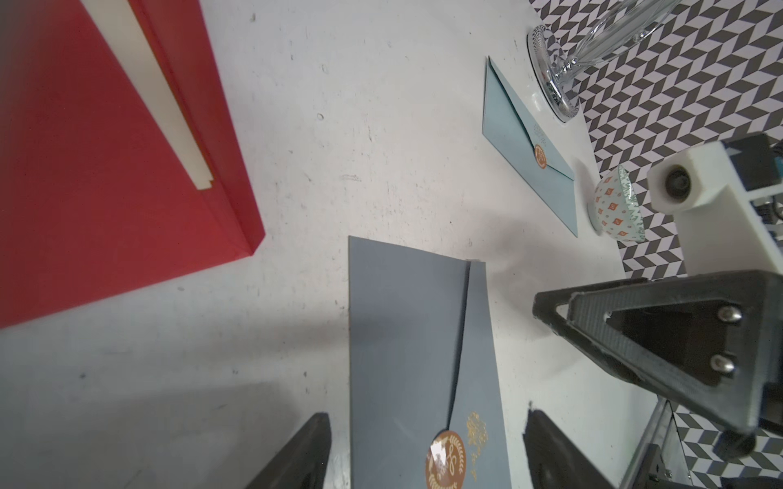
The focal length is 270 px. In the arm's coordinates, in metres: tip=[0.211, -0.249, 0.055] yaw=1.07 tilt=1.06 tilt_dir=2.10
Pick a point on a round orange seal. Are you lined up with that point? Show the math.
Round orange seal: pixel (446, 459)
Spot straight below the gripper: (354, 408)
Gap right in the image ≈ 0.059 m
Gap up in the image ≈ -0.027 m
Image right, in the arm's axes = (cos(yaw), sin(yaw)) = (cos(1.07), sin(1.07)) = (0.480, 0.877)
Image up, in the arm's axes = (-sin(yaw), cos(yaw)) = (-0.877, 0.480)
Move = gap right × image right + gap up × image up = 0.059 × (0.480, 0.877) + (-0.027) × (-0.877, 0.480) = (0.052, 0.039) m
New position = tip + move = (0.211, -0.249) + (0.052, 0.039) = (0.263, -0.210) m
Distance to move = √(0.052² + 0.039²) = 0.065 m
Lined up (within 0.02 m)? 0.065 ≥ 0.02, so no
